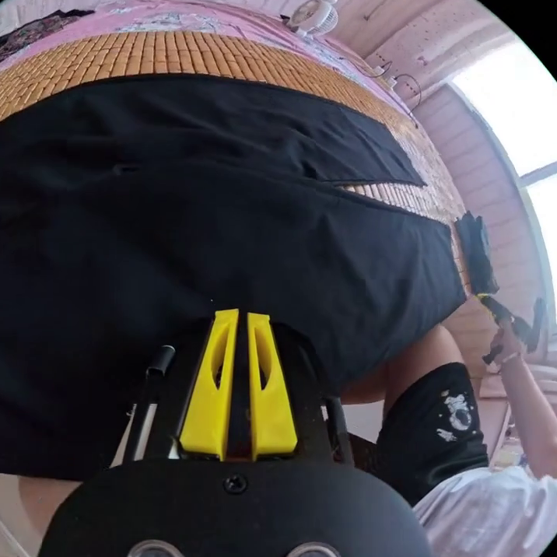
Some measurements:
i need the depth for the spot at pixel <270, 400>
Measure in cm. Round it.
7 cm

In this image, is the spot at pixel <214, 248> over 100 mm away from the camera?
Yes

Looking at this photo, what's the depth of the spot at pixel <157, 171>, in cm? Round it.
20 cm

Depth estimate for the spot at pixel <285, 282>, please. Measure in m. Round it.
0.25 m

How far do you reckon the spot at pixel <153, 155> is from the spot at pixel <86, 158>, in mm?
81 mm

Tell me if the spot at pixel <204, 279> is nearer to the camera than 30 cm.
Yes

